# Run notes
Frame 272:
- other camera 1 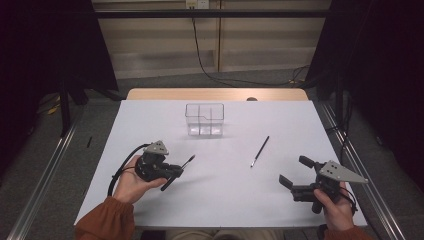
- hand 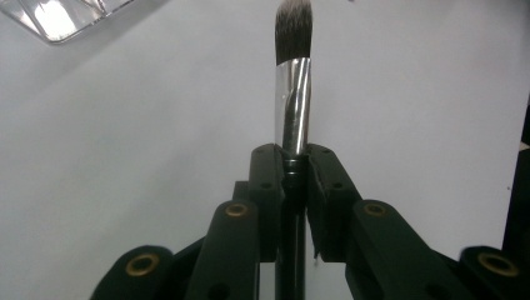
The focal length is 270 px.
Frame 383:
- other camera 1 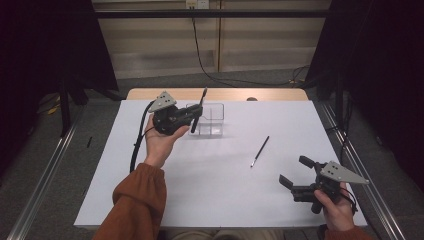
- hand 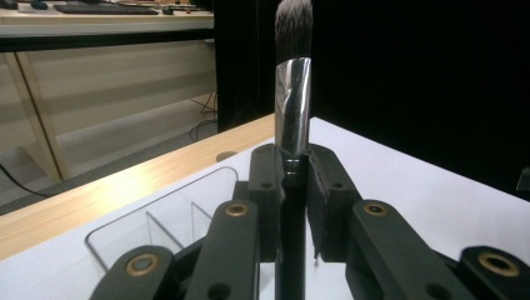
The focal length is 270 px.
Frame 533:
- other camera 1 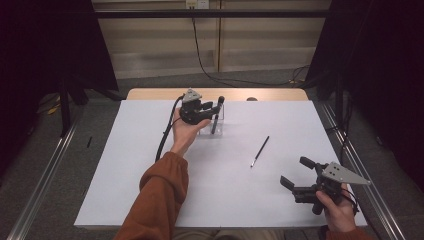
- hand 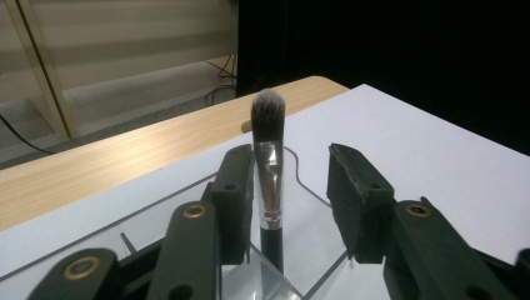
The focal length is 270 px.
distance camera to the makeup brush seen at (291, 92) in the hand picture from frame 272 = 0.08 m
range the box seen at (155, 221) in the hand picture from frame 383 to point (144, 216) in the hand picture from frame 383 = 0.01 m
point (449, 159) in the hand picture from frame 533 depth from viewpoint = 0.34 m
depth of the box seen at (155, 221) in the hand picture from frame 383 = 0.21 m
